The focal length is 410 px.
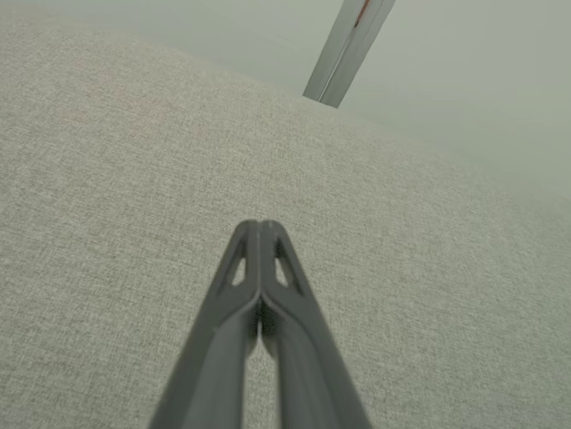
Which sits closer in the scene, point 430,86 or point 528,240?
point 528,240

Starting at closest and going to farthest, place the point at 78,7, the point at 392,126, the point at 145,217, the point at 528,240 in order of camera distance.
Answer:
the point at 145,217 → the point at 528,240 → the point at 78,7 → the point at 392,126

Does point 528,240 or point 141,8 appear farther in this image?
point 141,8

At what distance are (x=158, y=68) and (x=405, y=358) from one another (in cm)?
30.4

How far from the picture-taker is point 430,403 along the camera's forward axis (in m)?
0.207

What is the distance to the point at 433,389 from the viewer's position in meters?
0.213

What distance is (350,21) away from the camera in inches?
26.78

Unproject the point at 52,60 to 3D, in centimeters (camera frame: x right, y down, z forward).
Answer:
(-18.3, -12.1, 30.2)

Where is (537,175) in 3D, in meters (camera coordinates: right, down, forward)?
(0.504, -0.078, 0.854)

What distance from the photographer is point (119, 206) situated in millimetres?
216

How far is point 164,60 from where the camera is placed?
378 mm

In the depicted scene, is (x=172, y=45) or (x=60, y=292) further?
(x=172, y=45)

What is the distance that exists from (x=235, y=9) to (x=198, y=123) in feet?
1.496

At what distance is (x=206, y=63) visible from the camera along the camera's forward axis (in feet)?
1.366

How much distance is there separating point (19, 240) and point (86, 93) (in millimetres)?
145

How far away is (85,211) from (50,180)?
0.029 m

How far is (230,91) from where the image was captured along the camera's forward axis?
37.4 cm

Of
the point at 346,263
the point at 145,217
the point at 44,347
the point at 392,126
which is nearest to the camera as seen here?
the point at 44,347

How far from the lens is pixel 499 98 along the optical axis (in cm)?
75.8

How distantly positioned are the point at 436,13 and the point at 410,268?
562 mm

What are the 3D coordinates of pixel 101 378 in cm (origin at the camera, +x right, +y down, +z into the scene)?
(-7.2, 6.5, 15.5)

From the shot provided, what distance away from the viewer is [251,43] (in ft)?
2.305

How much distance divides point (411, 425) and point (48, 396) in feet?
0.521
